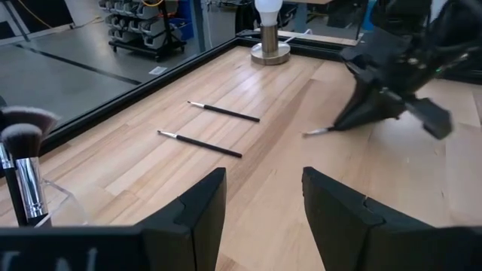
Asked which side of the handle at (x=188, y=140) the silver ferrule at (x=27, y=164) is on, which answer would be a lie, right or left?
right
If a robot cleared objects in order of distance from the camera, nearest first, would the silver ferrule be cleared before the handle?
yes
To stack the handle on top of the silver ferrule, which way across the picture must the handle be moved, right or left?
left
Is `depth(the handle) - depth(the silver ferrule)` negative or positive?
positive
